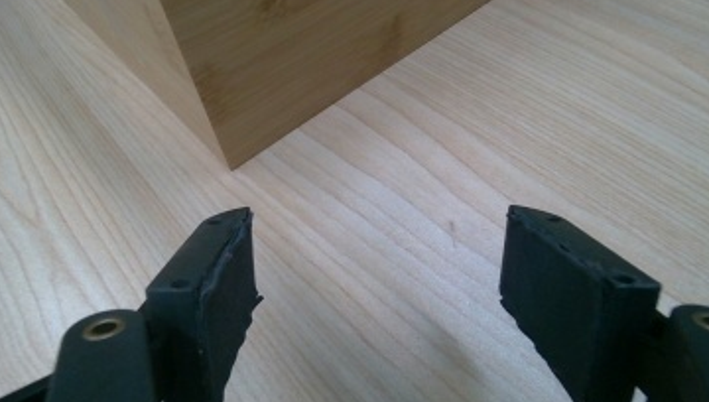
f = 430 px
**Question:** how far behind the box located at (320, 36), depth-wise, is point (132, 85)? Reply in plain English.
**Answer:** In this image, point (132, 85) is behind the box located at (320, 36) by roughly 1.5 inches.

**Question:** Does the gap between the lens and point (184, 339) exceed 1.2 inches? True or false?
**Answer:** true

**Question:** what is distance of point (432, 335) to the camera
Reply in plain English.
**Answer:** The distance from the camera to point (432, 335) is 4.9 inches.

